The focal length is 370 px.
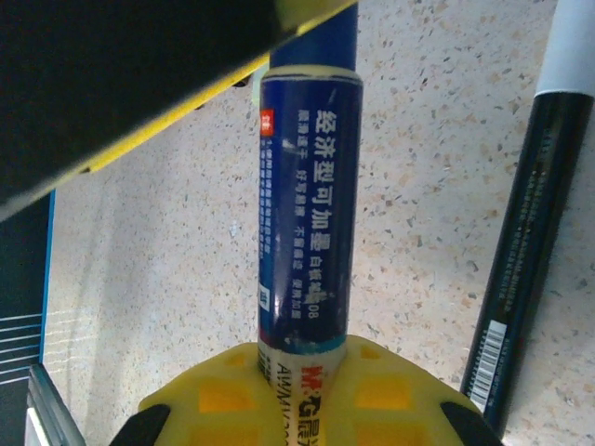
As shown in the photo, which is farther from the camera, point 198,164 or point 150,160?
point 150,160

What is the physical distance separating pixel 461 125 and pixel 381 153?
0.034 metres

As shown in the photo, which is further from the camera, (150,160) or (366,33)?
(150,160)

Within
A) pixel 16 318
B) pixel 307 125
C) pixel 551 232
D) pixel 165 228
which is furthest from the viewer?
pixel 16 318

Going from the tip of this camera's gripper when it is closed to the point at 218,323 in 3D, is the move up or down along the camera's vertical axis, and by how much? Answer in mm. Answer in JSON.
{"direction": "down", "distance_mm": 29}

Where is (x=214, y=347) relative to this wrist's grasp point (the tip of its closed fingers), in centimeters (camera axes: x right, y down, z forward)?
(-5.7, 4.5, 14.8)

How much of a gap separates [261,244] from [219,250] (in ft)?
0.574

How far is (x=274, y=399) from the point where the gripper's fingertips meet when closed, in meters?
0.026

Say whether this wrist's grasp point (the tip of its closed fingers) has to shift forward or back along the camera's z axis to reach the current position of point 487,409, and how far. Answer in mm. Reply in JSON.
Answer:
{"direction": "forward", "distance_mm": 19}

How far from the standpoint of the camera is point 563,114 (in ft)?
0.331

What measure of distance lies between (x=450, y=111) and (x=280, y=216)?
10.2cm

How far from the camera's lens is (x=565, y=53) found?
101 millimetres

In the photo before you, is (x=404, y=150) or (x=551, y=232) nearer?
(x=551, y=232)

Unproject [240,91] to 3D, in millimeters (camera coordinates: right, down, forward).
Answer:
(-37, -86, 229)

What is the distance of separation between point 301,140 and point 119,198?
35.5cm

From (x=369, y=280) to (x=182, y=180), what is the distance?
0.177 metres

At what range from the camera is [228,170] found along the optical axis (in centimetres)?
23.6

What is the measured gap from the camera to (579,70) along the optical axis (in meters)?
0.099

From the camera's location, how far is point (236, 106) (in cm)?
23.1

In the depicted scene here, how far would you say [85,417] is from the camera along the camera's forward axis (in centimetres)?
41.8

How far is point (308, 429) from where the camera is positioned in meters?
0.073

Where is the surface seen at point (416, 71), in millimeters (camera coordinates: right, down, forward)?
(48, -63, 147)

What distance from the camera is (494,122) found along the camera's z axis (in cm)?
12.6

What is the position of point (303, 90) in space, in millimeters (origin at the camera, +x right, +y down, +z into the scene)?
(1, -23, 60)

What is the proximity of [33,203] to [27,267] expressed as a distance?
107mm

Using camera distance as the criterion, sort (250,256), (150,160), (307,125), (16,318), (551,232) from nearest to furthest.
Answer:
(307,125) < (551,232) < (250,256) < (150,160) < (16,318)

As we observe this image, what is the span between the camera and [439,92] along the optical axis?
0.459 ft
